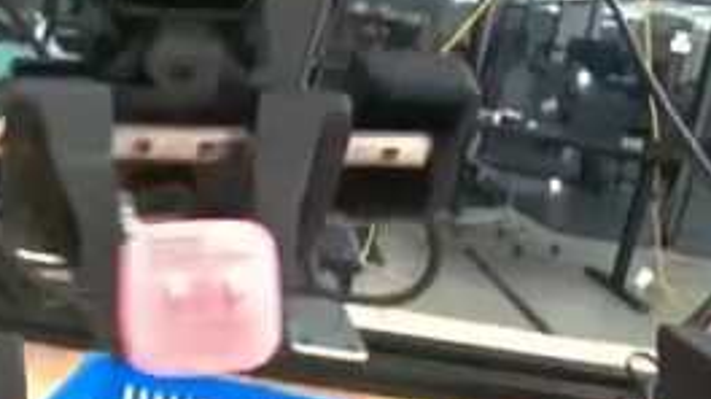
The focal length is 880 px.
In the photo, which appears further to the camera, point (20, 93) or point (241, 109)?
point (241, 109)

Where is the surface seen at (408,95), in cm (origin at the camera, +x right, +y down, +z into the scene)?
(1.5, -3.1, 26.9)

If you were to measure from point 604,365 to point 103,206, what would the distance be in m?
0.51

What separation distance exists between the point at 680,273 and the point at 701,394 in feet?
16.44

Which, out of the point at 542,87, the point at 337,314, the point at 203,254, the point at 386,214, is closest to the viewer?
the point at 203,254

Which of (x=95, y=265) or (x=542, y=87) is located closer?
(x=95, y=265)

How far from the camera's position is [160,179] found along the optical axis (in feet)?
0.87

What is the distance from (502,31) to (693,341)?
4.47m

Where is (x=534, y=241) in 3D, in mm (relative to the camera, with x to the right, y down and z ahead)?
(927, 222, 4700)

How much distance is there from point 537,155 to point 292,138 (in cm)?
444.9

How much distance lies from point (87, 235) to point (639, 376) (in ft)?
1.54

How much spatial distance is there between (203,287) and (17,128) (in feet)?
0.28

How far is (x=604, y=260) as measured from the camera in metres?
4.78

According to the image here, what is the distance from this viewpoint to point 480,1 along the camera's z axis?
449.1 centimetres

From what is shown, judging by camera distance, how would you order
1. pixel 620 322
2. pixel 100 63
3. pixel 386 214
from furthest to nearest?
pixel 620 322 > pixel 386 214 > pixel 100 63

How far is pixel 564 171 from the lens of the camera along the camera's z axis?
15.241ft

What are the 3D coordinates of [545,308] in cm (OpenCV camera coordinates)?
(78.6, 45.9, 374.7)

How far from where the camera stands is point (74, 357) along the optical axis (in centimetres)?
52.2

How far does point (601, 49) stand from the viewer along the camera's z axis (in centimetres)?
452.4

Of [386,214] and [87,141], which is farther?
[386,214]

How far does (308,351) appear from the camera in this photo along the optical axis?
0.56 metres

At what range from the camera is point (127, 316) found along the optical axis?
0.624 feet

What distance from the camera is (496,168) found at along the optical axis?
4593 mm
